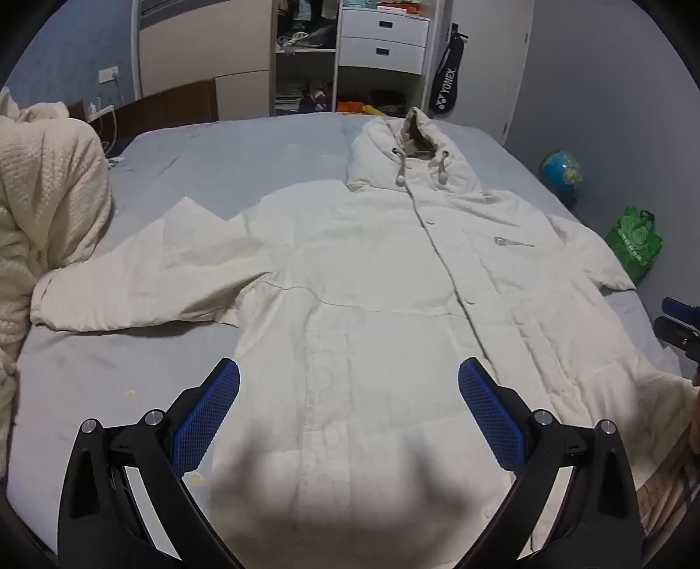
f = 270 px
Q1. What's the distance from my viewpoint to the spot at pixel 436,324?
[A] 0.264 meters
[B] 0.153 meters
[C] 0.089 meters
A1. [A]

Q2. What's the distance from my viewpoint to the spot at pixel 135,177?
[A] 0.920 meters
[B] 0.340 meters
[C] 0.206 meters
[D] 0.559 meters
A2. [D]

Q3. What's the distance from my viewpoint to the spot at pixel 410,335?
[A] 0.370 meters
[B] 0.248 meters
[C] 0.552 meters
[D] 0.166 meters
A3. [B]

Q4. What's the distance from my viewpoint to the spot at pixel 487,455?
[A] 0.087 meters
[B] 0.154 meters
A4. [B]

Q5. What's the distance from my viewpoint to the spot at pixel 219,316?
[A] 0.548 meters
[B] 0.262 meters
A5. [B]

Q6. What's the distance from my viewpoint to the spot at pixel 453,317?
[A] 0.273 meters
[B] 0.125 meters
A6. [A]

